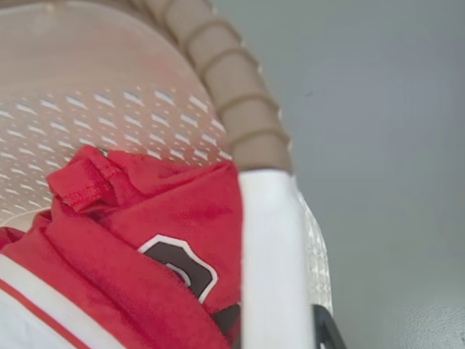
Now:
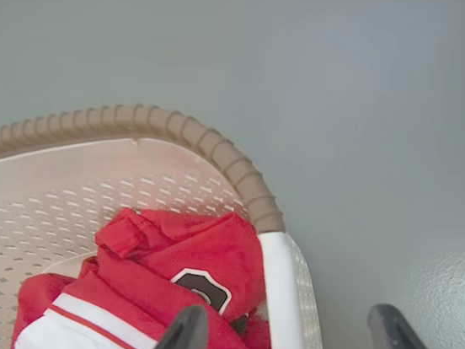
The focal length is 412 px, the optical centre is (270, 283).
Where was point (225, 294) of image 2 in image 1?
[209, 275]
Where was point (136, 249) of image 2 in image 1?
[98, 204]
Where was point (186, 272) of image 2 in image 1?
[159, 240]
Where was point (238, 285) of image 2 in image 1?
[227, 264]
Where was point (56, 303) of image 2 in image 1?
out of view
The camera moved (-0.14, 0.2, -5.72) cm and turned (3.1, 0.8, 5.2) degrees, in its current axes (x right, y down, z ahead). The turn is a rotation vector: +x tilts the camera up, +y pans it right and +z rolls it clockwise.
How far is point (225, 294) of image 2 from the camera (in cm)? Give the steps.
In image 1: (209, 275)
Lens distortion: small
Corrected for the turn = (209, 275) rotated by (-3.1, -0.8, -5.2) degrees = (204, 303)
Parallax in x = 204 - 225 = -21 px
Pixels from centre = 204 - 270 = -66 px
Depth = (focal length * move right - pixels from centre * move ahead) / parallax = (412 * (-0.14) - (-66) * (-5.72)) / (-21) = (-57.68 - 377.52) / (-21) = -435.2 / (-21) = 20.7 cm
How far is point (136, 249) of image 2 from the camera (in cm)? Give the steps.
In image 1: (98, 204)
Lens distortion: small
Corrected for the turn = (98, 204) rotated by (-3.1, -0.8, -5.2) degrees = (87, 243)
Parallax in x = 87 - 136 = -49 px
Pixels from centre = 87 - 270 = -183 px
Depth = (focal length * move right - pixels from centre * move ahead) / parallax = (412 * (-0.14) - (-183) * (-5.72)) / (-49) = (-57.68 - 1046.76) / (-49) = -1104.44 / (-49) = 22.5 cm
